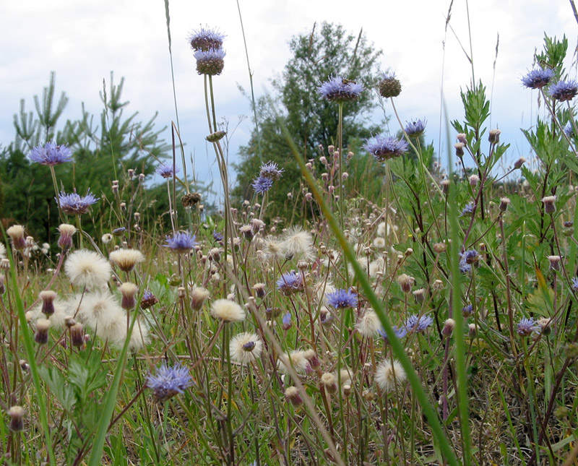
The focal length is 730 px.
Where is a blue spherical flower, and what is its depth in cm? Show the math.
Position in the image: (169, 381)
Endpoints: (149, 387), (189, 374)
Size in the image = √((189 − 149)² + (387 − 374)²) = 42 px
Actual size ≈ 2.3 cm
Depth = focal length × actual size / size in the image = 730 × 2.3 / 42 = 40.0 cm
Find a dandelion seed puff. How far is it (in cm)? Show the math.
Position in the image: (87, 269)
Endpoints: (66, 261), (110, 277)
Size in the image = √((110 − 66)² + (277 − 261)²) = 47 px
Actual size ≈ 2.9 cm
Depth = focal length × actual size / size in the image = 730 × 2.9 / 47 = 45.0 cm
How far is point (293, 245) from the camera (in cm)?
55.7
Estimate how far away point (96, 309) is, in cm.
43.1
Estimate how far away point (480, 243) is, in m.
0.592
